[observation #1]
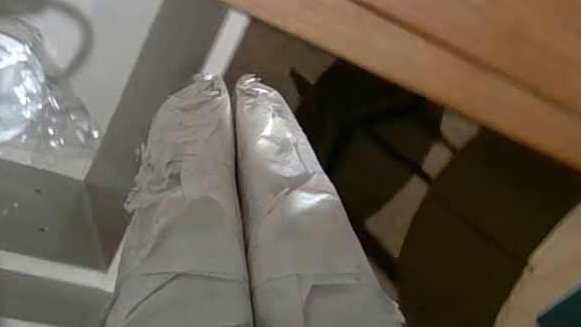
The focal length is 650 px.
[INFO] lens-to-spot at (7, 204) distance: 0.496 metres
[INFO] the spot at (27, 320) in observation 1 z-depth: 0.421 metres
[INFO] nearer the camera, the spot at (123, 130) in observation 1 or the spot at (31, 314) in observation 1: the spot at (31, 314) in observation 1
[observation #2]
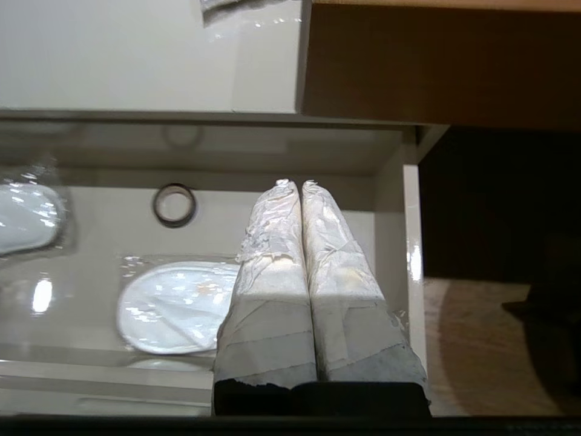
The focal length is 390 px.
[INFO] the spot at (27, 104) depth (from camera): 0.386 metres
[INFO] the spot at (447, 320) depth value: 0.894 metres
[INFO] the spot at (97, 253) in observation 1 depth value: 0.500 metres
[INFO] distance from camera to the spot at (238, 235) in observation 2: 0.560 metres
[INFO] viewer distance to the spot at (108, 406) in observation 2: 0.343 metres
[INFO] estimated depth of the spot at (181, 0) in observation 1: 0.513 metres
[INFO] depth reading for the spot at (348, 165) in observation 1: 1.196 metres
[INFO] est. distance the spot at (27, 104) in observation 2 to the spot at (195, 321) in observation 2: 0.313 metres
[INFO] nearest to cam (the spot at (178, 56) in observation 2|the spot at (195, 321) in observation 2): the spot at (178, 56) in observation 2
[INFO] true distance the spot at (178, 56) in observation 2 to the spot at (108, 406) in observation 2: 0.351 metres
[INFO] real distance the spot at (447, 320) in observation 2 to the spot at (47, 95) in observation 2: 0.866 metres
